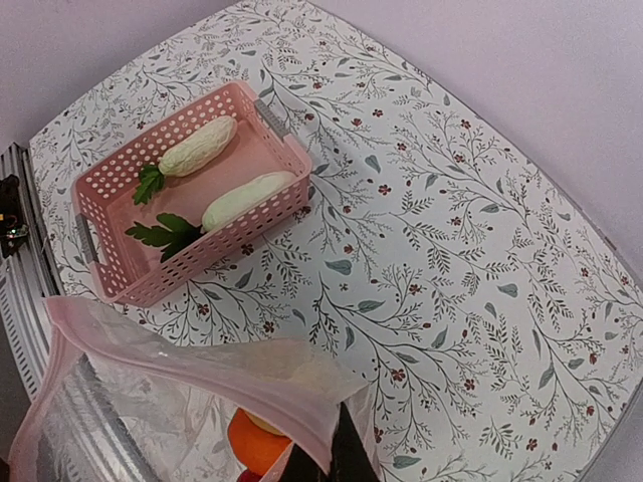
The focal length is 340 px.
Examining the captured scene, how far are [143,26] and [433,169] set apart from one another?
705mm

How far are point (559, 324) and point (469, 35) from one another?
44.0 centimetres

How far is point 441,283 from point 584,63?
1.143ft

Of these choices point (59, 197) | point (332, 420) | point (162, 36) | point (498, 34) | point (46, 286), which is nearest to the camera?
point (332, 420)

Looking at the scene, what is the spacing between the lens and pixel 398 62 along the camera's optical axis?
0.561 m

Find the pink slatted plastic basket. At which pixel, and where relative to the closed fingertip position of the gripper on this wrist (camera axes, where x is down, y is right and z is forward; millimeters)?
(152, 291), offset (12, -210, 286)

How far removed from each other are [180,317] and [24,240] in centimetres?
37.5

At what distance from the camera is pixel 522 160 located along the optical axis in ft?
1.557

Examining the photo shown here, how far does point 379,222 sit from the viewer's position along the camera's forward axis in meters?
0.442

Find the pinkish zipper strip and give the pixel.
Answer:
(161, 369)

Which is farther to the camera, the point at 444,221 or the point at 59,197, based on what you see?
the point at 59,197

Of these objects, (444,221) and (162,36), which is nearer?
(444,221)

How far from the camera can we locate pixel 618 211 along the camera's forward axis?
0.387 meters

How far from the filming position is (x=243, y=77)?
22.04 inches

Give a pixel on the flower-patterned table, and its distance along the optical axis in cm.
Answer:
(452,252), 42.3 cm

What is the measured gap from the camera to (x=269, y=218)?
41.7 cm

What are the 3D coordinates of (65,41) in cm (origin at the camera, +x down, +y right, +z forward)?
(-42.0, -54.8, 50.1)

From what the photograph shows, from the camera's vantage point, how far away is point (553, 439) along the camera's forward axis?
32.0 centimetres

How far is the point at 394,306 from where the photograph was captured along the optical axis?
40.0cm

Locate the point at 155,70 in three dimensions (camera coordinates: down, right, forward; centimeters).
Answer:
(-34.7, -34.6, 59.1)
